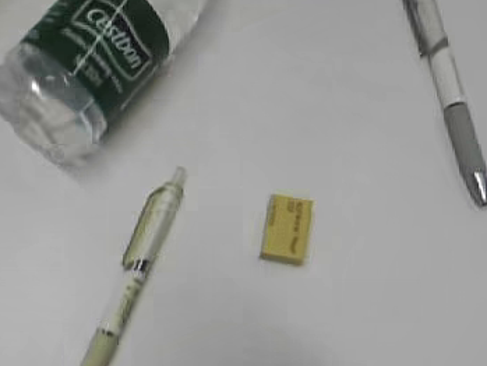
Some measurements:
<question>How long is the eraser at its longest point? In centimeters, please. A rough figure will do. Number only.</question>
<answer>3</answer>
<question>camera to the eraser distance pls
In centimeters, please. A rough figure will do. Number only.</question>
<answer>34</answer>
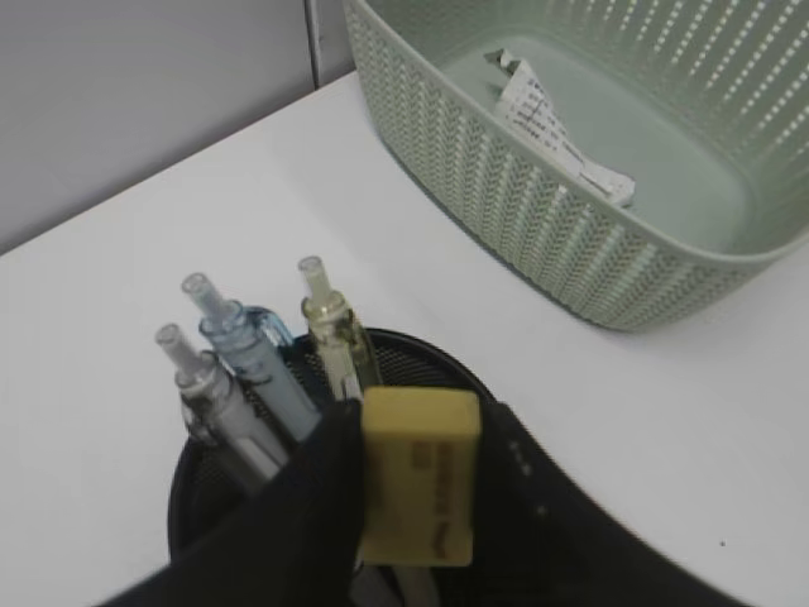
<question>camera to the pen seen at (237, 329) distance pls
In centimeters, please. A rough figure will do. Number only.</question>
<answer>14</answer>
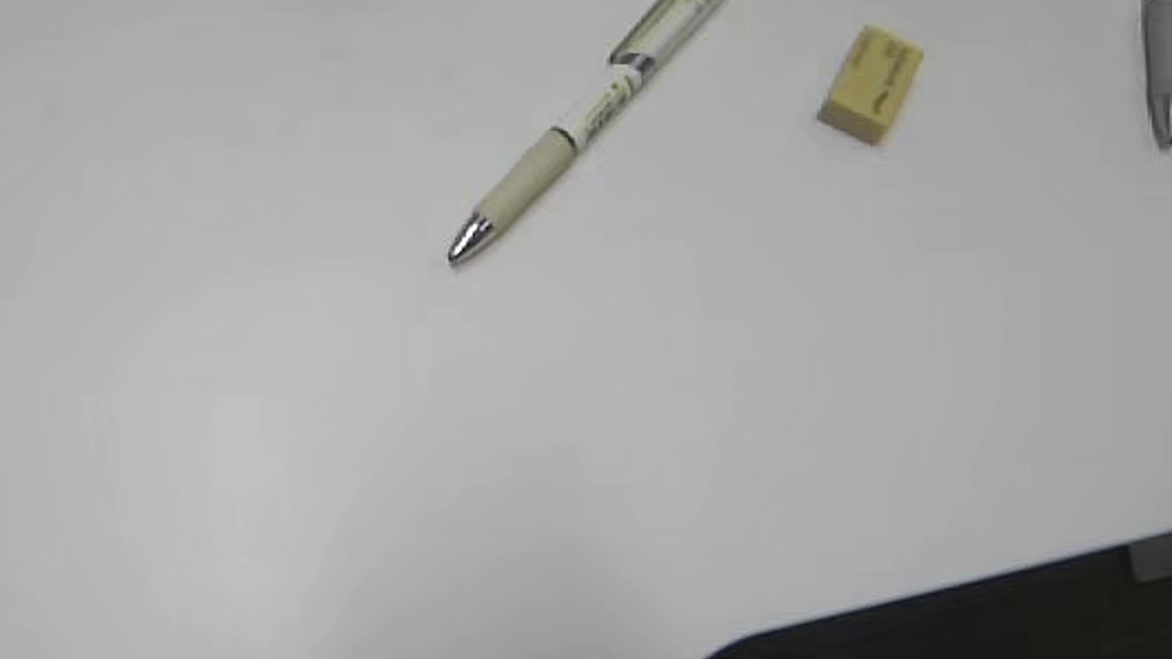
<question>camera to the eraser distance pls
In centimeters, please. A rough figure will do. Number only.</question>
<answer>35</answer>
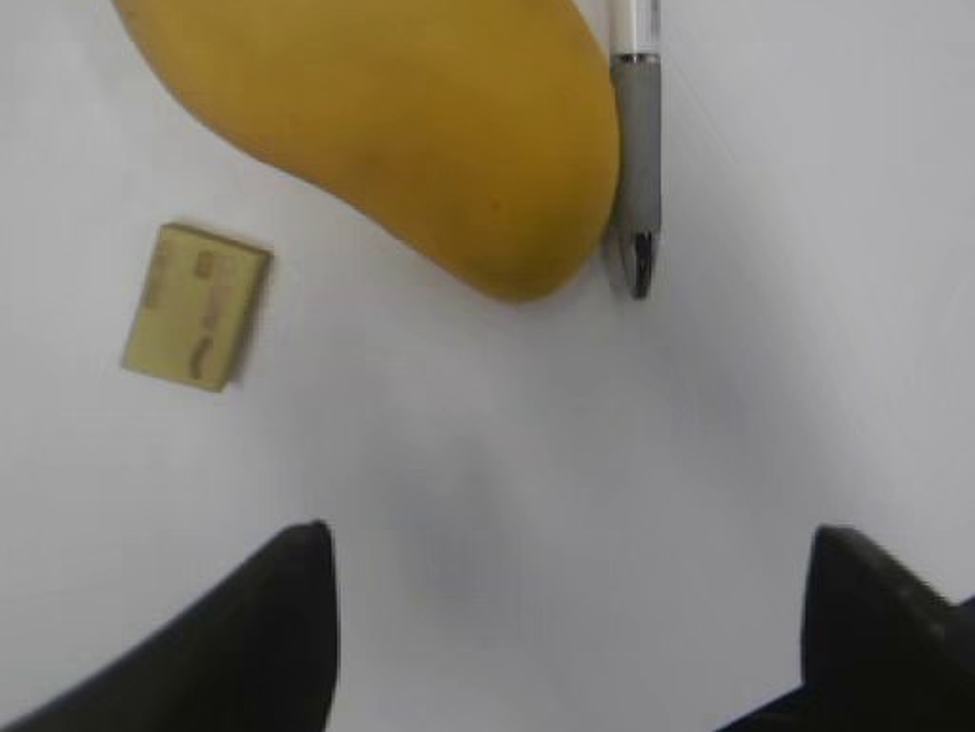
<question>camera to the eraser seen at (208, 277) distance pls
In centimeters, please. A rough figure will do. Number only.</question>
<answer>20</answer>
